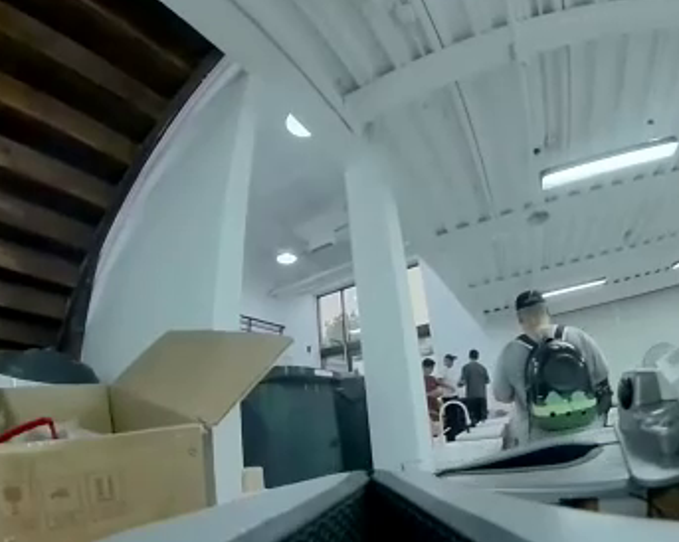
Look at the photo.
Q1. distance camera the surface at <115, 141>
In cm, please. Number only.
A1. 134.6

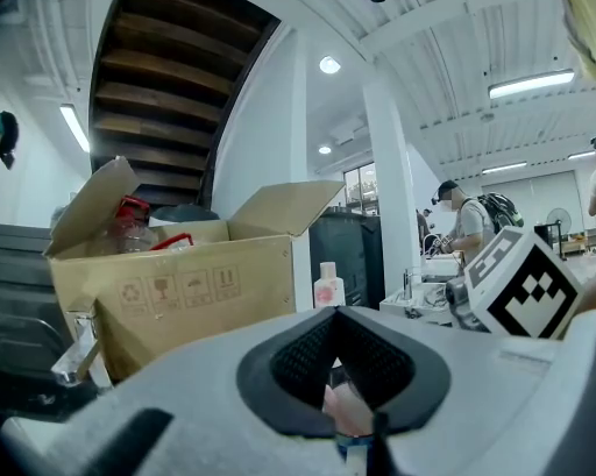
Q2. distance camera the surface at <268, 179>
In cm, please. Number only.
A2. 92.1

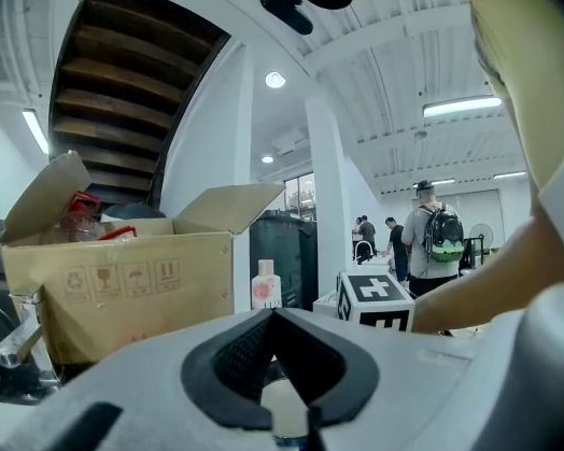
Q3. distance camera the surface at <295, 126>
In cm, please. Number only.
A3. 423.7

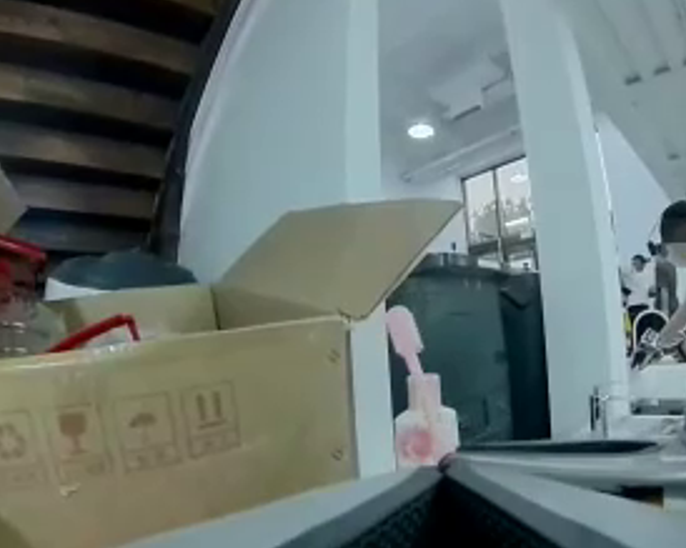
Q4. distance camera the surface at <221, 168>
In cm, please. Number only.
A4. 160.4

